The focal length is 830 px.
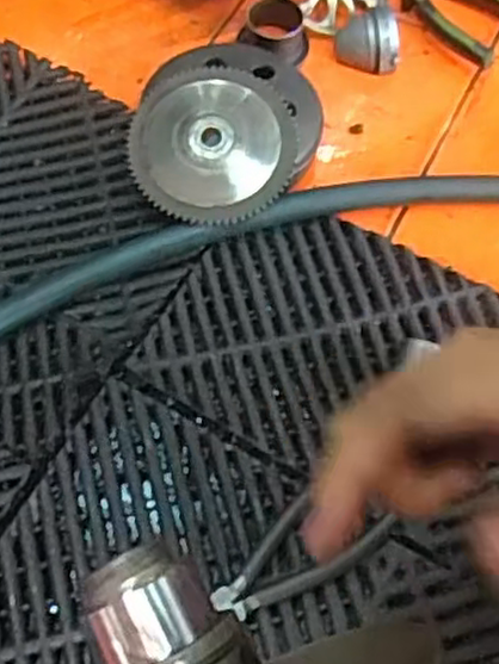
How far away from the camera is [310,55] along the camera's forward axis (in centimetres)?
64.4

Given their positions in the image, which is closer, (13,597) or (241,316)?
(13,597)

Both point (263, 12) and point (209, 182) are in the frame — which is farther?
point (263, 12)

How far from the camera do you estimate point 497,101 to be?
62.8 cm

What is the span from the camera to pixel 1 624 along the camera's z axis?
483 millimetres

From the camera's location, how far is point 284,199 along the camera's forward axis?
1.888 ft

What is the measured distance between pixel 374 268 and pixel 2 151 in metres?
0.29

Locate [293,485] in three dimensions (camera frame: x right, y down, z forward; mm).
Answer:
(25, 92, 526)

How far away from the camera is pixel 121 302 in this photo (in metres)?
0.56

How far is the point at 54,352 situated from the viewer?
1.783ft

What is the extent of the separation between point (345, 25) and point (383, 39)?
5.3 cm

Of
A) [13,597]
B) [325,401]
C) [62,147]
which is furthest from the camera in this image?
[62,147]

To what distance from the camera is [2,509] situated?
0.50 metres

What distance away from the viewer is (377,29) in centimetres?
62.8

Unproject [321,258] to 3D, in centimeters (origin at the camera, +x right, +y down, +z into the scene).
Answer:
(5.0, -5.3, 59.0)

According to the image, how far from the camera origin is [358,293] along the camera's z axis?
1.897 feet

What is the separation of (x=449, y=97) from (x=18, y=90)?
1.102ft

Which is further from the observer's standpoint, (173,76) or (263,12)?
(263,12)

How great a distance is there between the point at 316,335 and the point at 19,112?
0.931ft

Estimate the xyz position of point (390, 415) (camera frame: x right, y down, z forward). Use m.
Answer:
(0.040, 0.023, 0.249)

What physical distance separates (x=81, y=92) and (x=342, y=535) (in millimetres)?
474

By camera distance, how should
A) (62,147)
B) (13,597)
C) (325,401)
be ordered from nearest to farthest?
(13,597) → (325,401) → (62,147)

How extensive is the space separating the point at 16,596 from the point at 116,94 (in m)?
0.37
